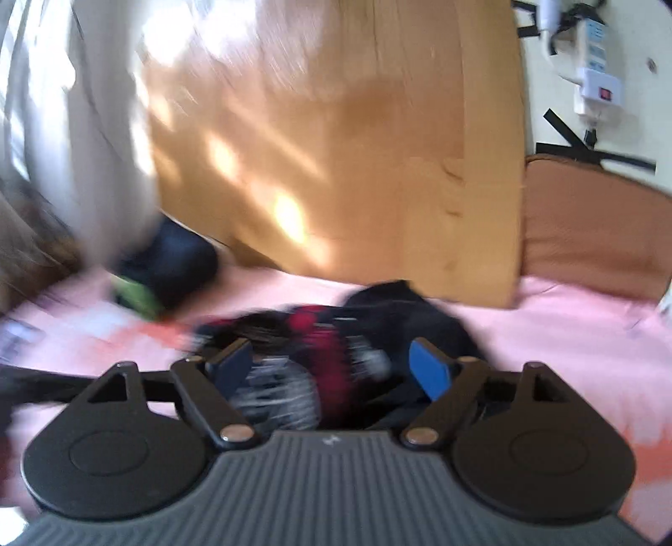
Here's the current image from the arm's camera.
Could you check if the surface at (326, 27) is closer to the camera than 900 mm?

Yep

Judging from the image, how far is the surface at (95, 411) from the surface at (326, 27), in mm? Roughly is fine. Tell me briefly.

My estimate is 549 mm.

Verify: the surface at (151, 282) has smaller depth from the camera than the surface at (348, 66).

Nope

Seen from the camera, which is farther off, the surface at (95, 411) or the surface at (340, 23)? Tell me briefly.

That's the surface at (340, 23).

Tell me how far into the scene the surface at (481, 317) sits, measured from the camera. I need it in mm. Roughly is fine. Tell me briefly.

Maybe 443 mm.

